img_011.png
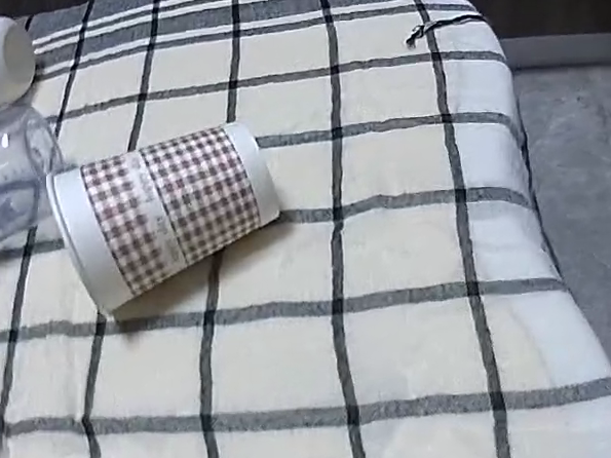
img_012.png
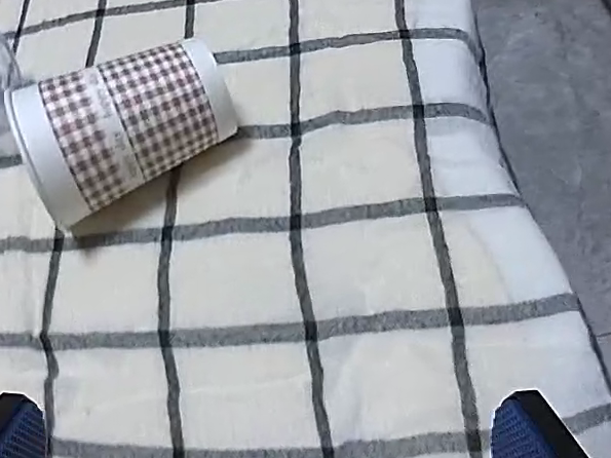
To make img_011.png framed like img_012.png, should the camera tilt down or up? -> down
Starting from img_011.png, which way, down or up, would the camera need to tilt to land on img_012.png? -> down
